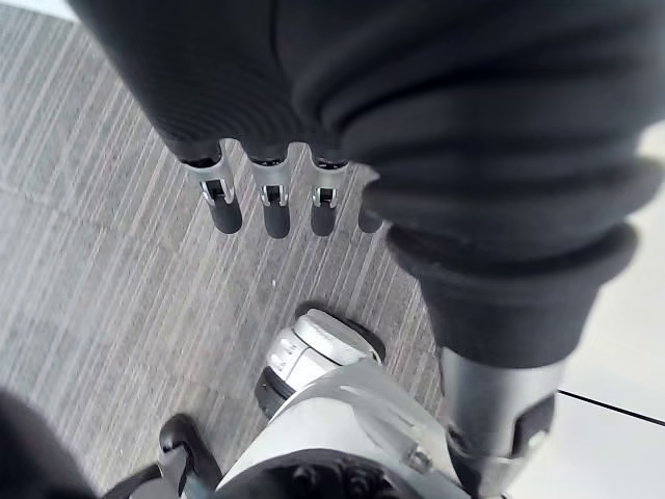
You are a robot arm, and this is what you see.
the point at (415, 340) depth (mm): 641
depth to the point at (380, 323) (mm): 642
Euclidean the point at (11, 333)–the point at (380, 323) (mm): 723
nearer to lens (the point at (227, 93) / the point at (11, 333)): point at (227, 93)
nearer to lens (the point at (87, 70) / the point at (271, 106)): point at (271, 106)
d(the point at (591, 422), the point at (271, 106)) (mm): 445
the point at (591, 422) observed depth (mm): 338
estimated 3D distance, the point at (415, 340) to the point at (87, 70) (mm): 870
